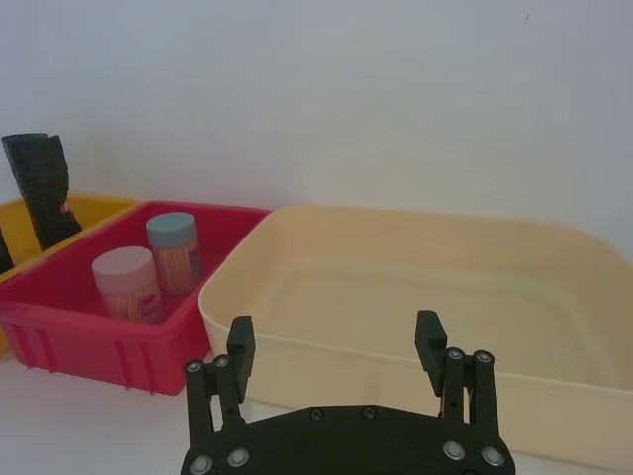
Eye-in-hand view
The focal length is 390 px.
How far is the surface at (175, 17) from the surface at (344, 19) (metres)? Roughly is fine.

Around 0.20 m, point to point.

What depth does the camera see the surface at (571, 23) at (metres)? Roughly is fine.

It's 0.35 m away.

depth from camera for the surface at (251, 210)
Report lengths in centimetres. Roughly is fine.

Approximately 49 cm.

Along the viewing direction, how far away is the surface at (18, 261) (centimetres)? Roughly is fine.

It's 48 cm away.

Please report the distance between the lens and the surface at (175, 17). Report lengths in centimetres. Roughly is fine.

About 44 cm from the camera.

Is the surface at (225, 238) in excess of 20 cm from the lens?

Yep

